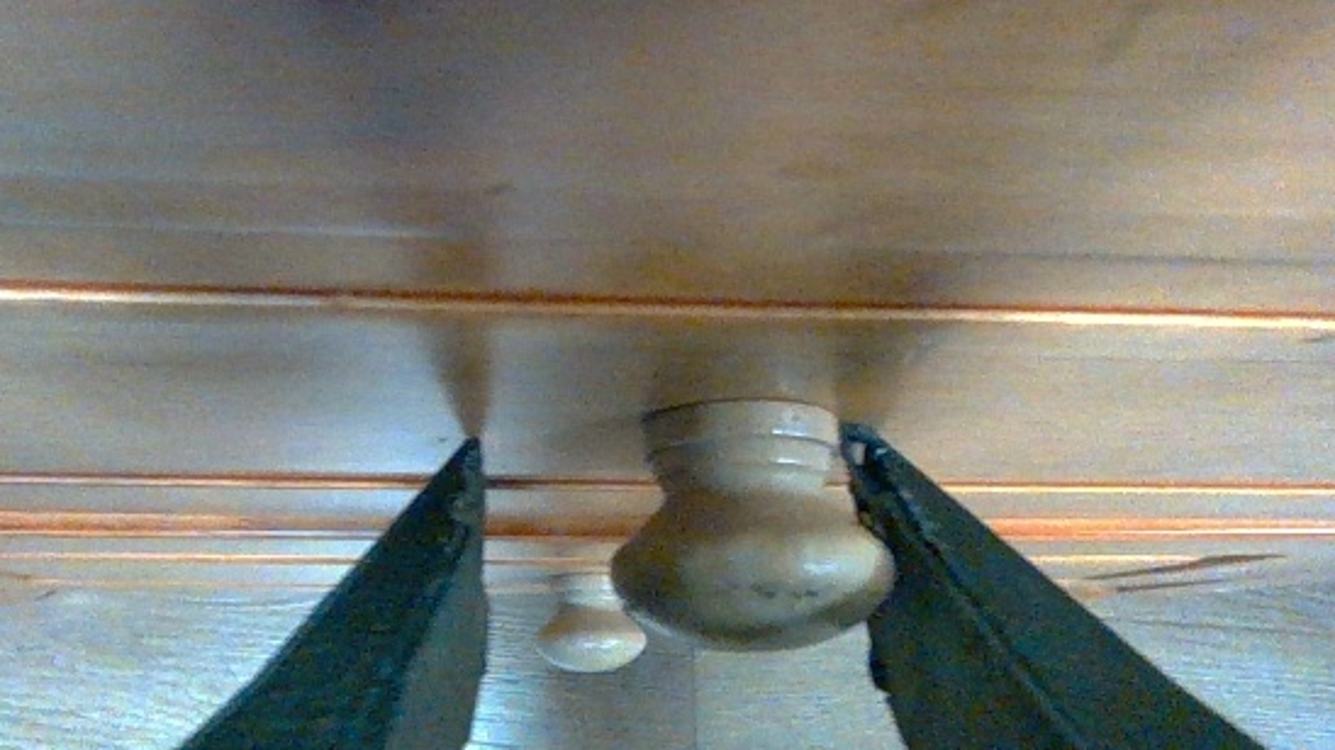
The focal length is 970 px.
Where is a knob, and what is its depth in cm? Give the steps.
Location: (753, 556)
Edge pixels: (752, 400), (752, 648)
Apparent span = 648 - 400 = 248 px
Real span ≈ 2.1 cm
Depth = focal length × real span / apparent span = 970 × 2.1 / 248 = 8.2 cm
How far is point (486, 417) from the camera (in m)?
0.09
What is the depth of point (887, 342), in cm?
7.5
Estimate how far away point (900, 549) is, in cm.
8.2
